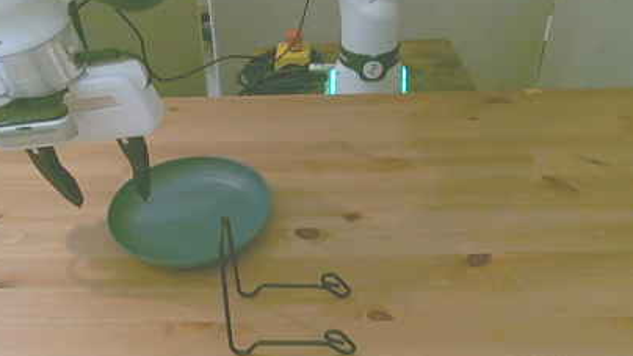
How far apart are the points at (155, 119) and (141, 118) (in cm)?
1.6
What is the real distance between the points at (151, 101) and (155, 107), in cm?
1.0
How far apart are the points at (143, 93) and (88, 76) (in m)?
0.055
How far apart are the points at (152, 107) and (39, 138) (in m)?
0.133
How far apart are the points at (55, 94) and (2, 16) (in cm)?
9.4
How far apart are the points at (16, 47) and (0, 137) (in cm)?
14.5
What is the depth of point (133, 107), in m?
0.607
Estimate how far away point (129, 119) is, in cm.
61.8
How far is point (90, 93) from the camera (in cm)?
60.4
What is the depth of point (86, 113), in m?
0.620
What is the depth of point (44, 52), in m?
0.564
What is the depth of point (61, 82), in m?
0.586
